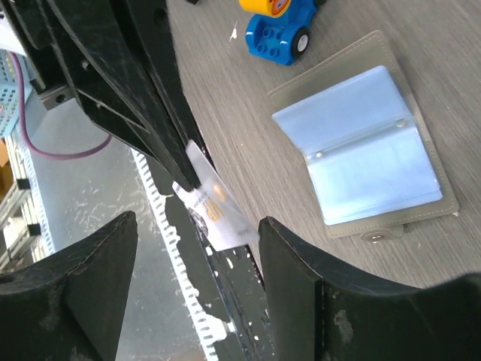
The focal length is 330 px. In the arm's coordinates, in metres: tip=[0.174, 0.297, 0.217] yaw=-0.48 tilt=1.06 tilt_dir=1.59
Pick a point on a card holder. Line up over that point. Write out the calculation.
Card holder: pixel (346, 116)
Going straight down, the gripper lands at: (225, 214)
Offset right in the image: about 0.013 m
Offset up in the image: about 0.072 m
Image right, in the arm's axes = (cos(yaw), sin(yaw)) = (cos(-0.48), sin(-0.48)) = (0.887, -0.462)
Image up, in the arm's axes = (-sin(yaw), cos(yaw)) = (0.462, 0.887)
Move = offset right * image right + offset up * image up = 0.013 * (0.887, -0.462) + 0.072 * (0.462, 0.887) = (0.045, 0.058) m
Target = tip + move = (0.174, 0.297) + (0.045, 0.058) = (0.219, 0.355) m
Distance to move = sqrt(0.045^2 + 0.058^2) = 0.073 m
Lined up before the move (within 0.02 m)? 0.073 >= 0.02, so no
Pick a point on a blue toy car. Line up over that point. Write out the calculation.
Blue toy car: pixel (278, 37)
Going straight down, the gripper lands at: (225, 214)
Offset right in the image: about -0.053 m, after correcting for the viewing angle (in raw pixels, the point is right of the landing spot)
Offset up in the image: about 0.158 m
Image right, in the arm's axes = (cos(yaw), sin(yaw)) = (cos(-0.48), sin(-0.48)) = (0.887, -0.462)
Image up, in the arm's axes = (-sin(yaw), cos(yaw)) = (0.462, 0.887)
Move = offset right * image right + offset up * image up = -0.053 * (0.887, -0.462) + 0.158 * (0.462, 0.887) = (0.026, 0.165) m
Target = tip + move = (0.174, 0.297) + (0.026, 0.165) = (0.200, 0.462) m
Distance to move = sqrt(0.026^2 + 0.165^2) = 0.167 m
Lined up before the move (within 0.02 m)? 0.167 >= 0.02, so no
